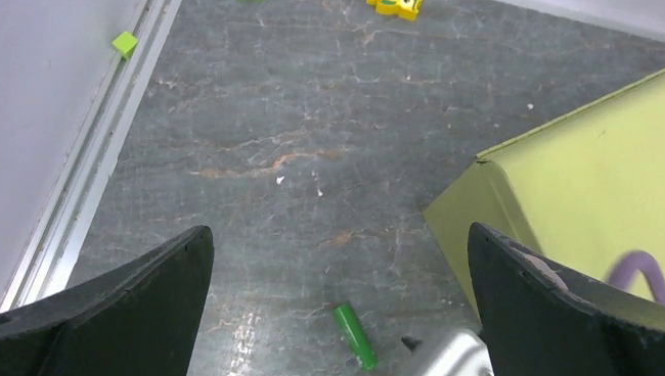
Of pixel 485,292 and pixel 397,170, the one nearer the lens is pixel 485,292.
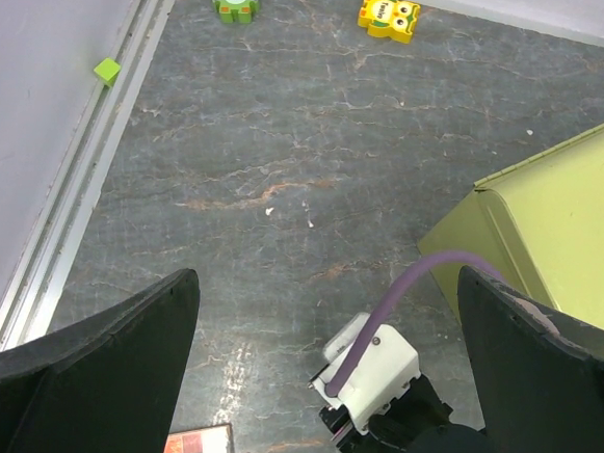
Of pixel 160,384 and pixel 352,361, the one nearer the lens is pixel 160,384.
